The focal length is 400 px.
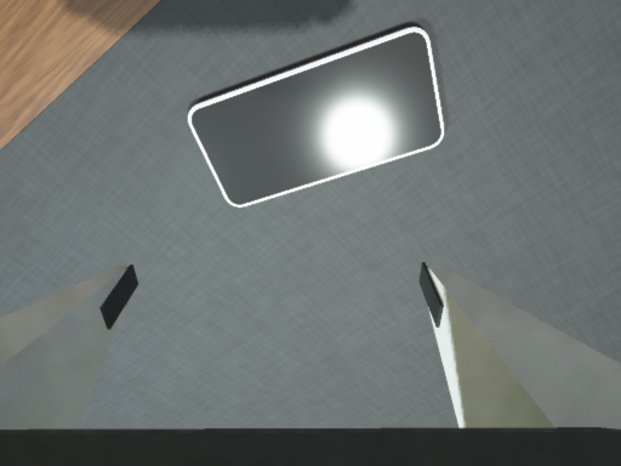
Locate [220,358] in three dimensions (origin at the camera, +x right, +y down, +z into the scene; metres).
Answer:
(-0.079, 0.109, 0.345)

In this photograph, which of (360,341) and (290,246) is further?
(360,341)

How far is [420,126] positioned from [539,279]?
0.163 metres

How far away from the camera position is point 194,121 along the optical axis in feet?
0.764

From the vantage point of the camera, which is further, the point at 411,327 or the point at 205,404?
the point at 205,404

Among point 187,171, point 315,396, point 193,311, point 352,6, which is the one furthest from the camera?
point 315,396

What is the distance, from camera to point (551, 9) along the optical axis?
212mm

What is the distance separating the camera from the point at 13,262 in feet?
0.959

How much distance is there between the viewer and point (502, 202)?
0.270m

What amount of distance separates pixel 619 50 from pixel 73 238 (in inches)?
14.29

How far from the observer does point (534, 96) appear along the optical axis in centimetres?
23.5

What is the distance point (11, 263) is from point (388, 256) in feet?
0.913

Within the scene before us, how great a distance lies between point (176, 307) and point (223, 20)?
0.210 m

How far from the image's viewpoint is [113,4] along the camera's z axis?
208 millimetres

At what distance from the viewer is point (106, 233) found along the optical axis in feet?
0.920

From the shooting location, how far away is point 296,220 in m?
0.276

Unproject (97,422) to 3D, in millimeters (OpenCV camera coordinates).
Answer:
(-209, 186, 389)
